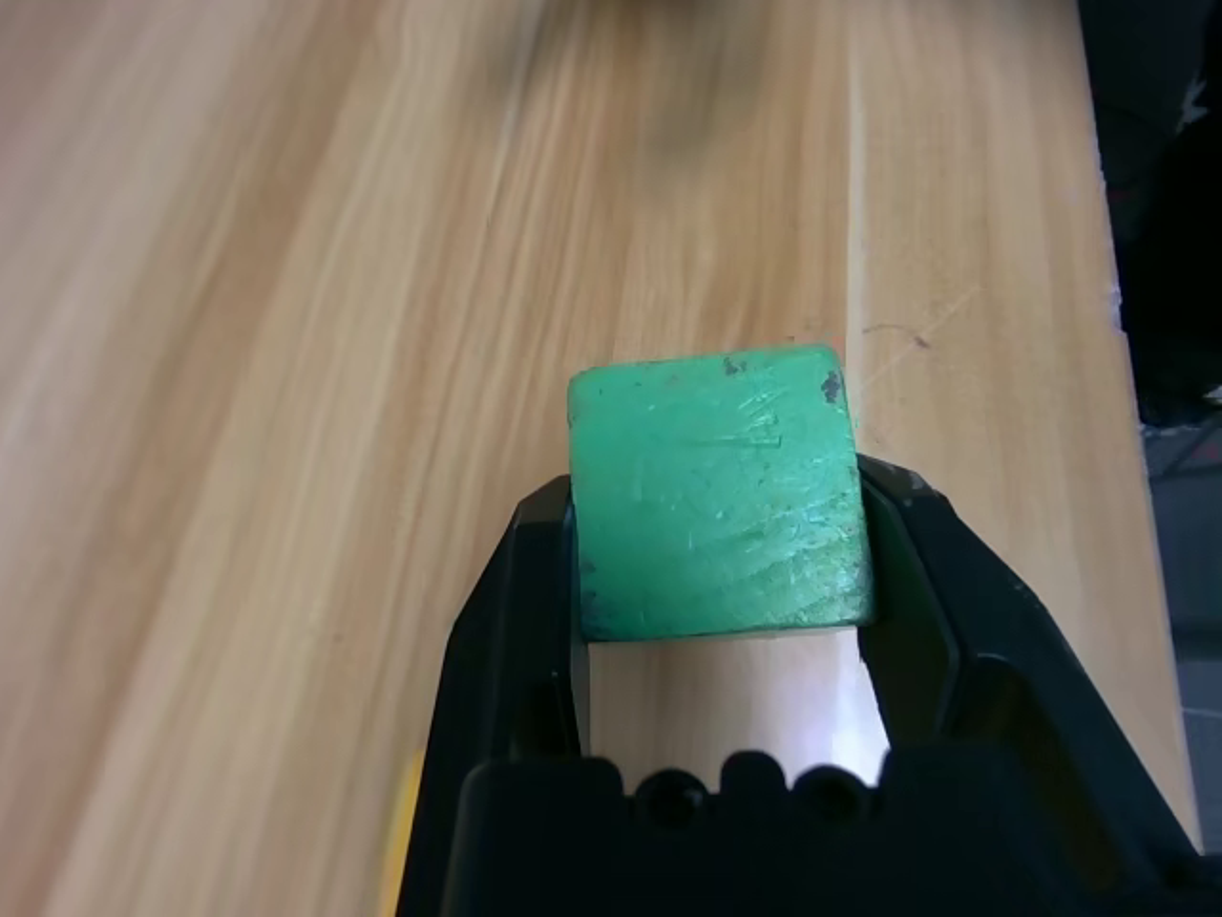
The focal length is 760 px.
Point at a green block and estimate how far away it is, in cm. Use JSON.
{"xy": [711, 463], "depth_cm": 11.5}
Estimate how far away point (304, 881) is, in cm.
21.1
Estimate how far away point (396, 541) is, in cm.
24.8
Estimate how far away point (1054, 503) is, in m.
0.238
